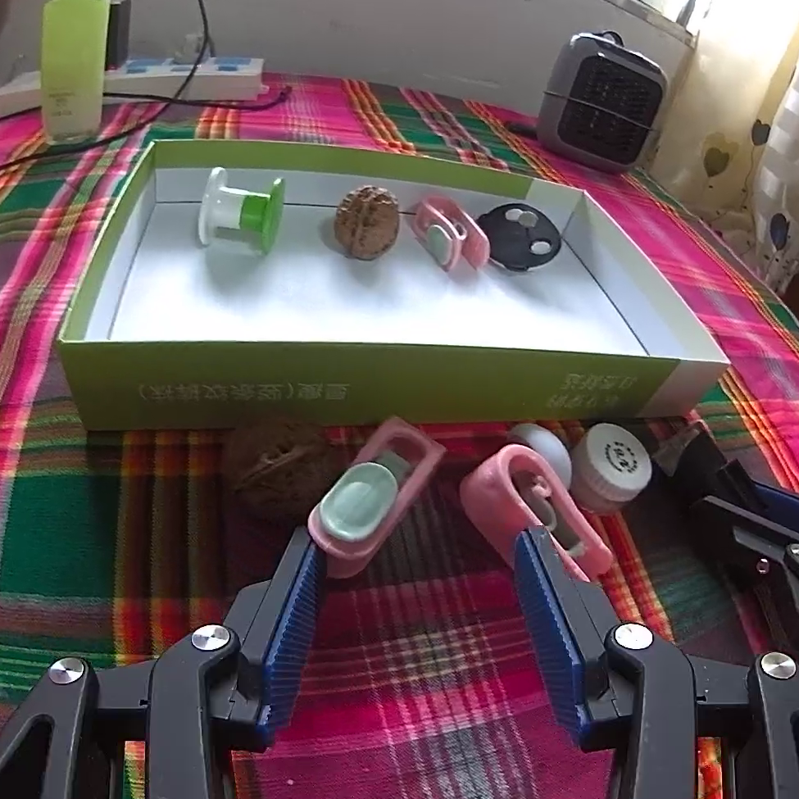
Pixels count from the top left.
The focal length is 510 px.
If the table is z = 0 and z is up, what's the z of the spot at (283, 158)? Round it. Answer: Its height is 0.03 meters.
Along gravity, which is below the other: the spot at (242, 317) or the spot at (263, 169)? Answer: It's the spot at (242, 317).
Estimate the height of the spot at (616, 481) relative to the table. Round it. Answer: It's 0.02 meters up.
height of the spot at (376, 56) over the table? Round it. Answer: Its height is 0.02 meters.
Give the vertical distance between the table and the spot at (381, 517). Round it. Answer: It's 0.02 meters up.
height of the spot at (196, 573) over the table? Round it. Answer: It's 0.00 meters up.
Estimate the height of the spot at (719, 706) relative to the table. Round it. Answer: Its height is 0.06 meters.
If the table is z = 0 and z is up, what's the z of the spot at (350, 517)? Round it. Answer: Its height is 0.02 meters.
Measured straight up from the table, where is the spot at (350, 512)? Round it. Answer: It's 0.02 meters up.
